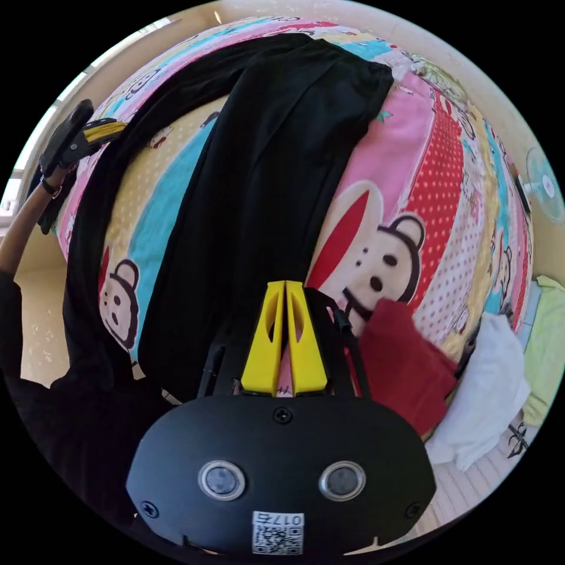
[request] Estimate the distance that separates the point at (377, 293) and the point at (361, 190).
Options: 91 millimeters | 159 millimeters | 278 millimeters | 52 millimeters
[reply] 159 millimeters
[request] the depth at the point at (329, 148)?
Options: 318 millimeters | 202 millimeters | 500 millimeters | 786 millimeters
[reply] 202 millimeters
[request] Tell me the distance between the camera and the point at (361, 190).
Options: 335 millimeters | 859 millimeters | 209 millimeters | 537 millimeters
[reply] 209 millimeters
